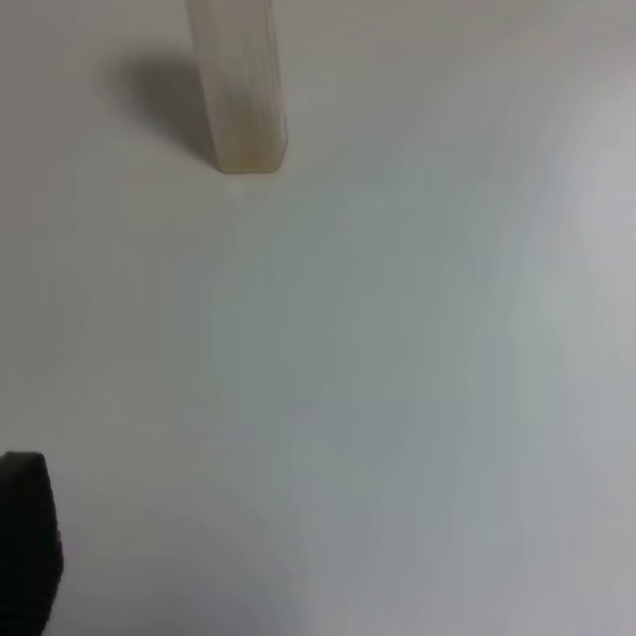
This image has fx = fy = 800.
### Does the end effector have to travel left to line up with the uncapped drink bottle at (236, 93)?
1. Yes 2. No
1

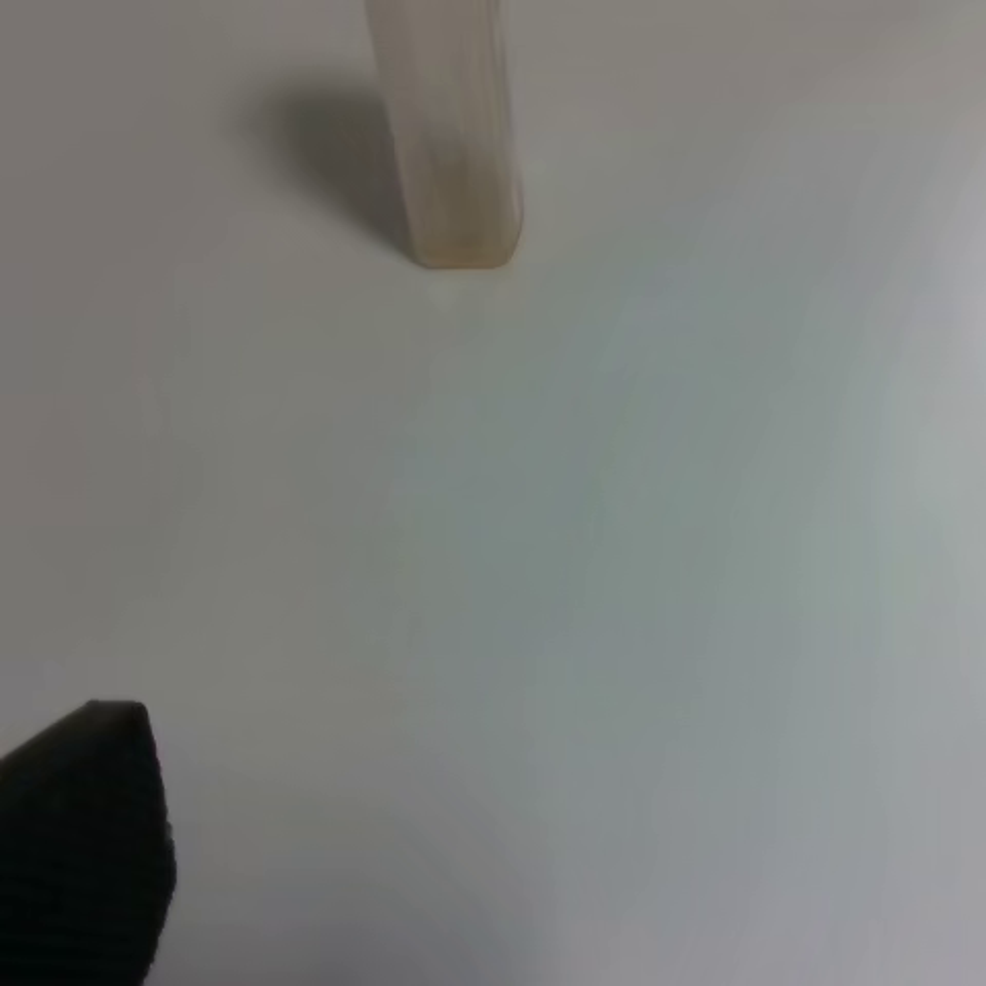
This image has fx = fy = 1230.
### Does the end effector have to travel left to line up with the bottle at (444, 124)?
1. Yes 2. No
1

